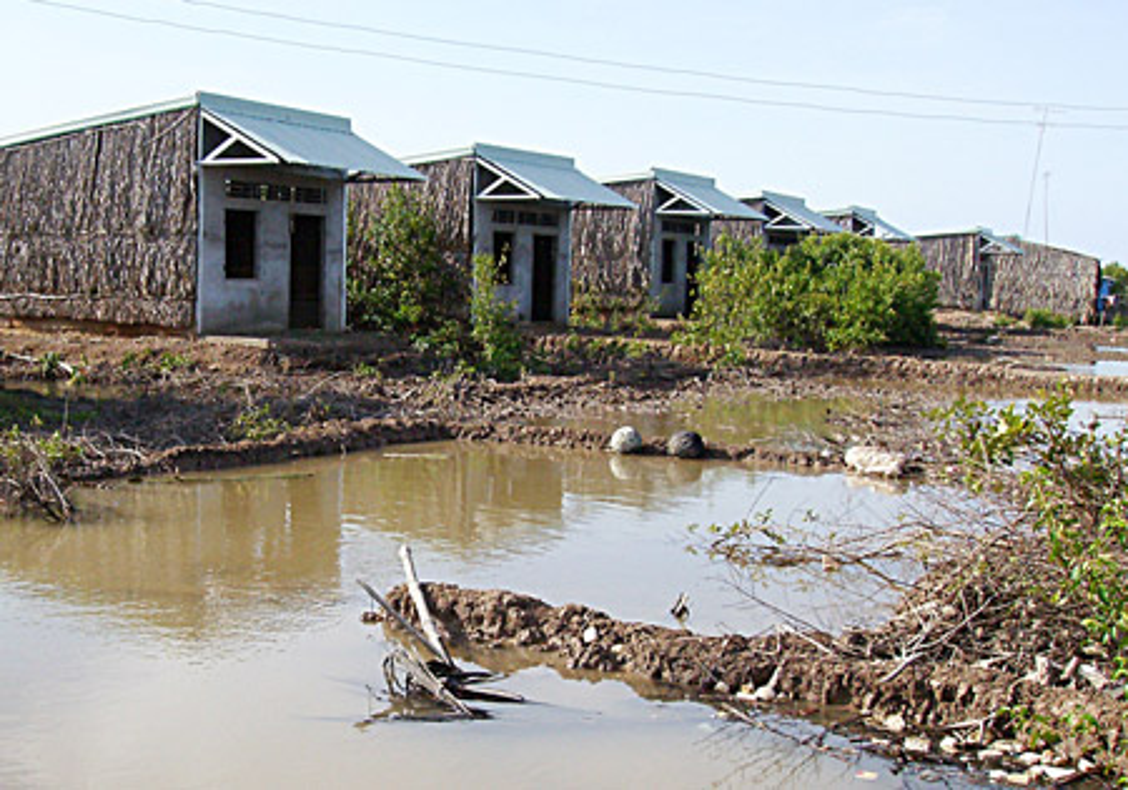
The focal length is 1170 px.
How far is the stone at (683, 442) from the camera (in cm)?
1206.2
